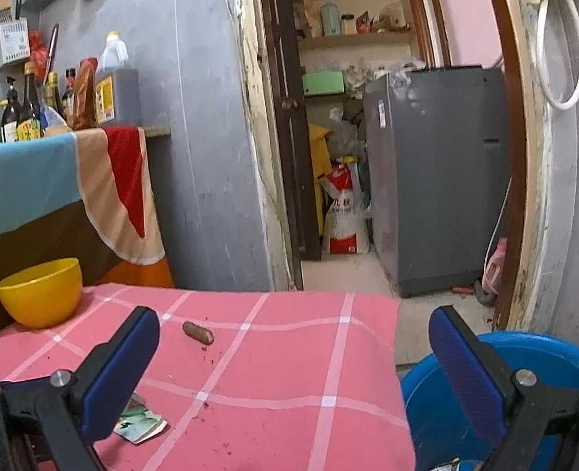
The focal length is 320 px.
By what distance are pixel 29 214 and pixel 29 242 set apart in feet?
0.135

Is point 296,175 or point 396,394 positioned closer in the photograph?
point 396,394

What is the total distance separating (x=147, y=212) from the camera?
59.5cm

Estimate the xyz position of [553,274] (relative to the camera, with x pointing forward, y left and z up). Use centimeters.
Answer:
(65.1, -74.4, -12.1)

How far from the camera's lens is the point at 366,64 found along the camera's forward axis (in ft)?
5.575

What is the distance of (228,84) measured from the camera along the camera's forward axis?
646mm

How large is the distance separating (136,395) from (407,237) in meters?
1.021

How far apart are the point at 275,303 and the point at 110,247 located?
358mm

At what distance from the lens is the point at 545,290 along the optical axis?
2.203ft

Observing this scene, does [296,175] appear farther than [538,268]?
Yes

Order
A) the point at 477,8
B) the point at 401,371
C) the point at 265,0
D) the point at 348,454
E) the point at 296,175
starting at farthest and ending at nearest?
the point at 296,175 > the point at 477,8 > the point at 401,371 > the point at 265,0 > the point at 348,454

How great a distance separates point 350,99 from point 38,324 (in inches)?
65.37

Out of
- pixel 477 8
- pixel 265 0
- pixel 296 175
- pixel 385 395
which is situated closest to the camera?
pixel 385 395

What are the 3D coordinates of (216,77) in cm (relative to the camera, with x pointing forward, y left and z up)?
(64.2, 16.9, 36.1)

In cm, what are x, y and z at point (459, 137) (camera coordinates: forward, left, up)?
(92.8, -58.7, 33.2)

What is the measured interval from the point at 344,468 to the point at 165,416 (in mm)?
139

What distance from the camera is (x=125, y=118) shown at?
0.544 metres

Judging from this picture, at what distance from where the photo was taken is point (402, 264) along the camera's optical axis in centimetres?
110.4

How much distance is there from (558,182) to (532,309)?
0.375 m

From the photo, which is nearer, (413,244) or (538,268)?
(538,268)

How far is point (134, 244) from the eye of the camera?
0.568 m

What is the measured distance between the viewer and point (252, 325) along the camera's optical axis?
31.6cm

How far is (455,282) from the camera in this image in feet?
3.627
